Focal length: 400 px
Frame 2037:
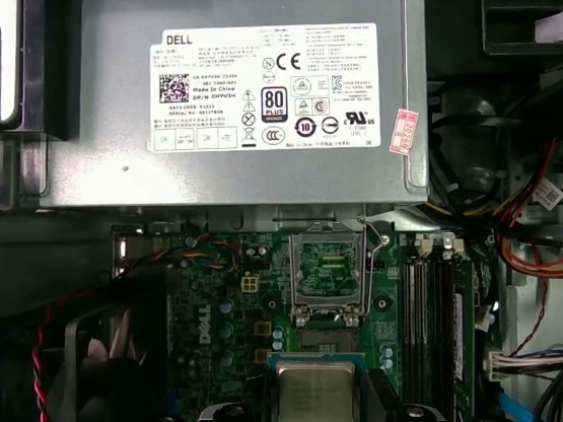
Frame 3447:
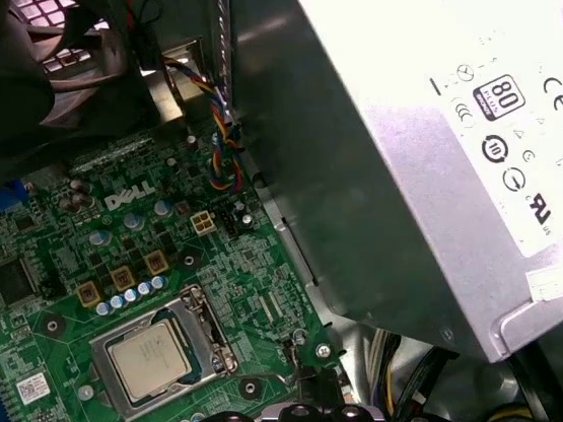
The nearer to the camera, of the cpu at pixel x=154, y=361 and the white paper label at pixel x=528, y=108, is the white paper label.
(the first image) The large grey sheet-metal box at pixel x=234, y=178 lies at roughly 5.4 inches from the camera.
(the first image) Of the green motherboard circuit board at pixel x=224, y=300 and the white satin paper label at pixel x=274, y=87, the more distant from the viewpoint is the green motherboard circuit board.
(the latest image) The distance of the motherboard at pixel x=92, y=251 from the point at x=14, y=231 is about 1.6 inches.
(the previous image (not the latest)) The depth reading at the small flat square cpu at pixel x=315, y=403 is 5.9 inches.
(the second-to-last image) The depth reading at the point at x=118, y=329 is 7.5 inches.
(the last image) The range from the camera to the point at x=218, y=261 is 8.7 inches.
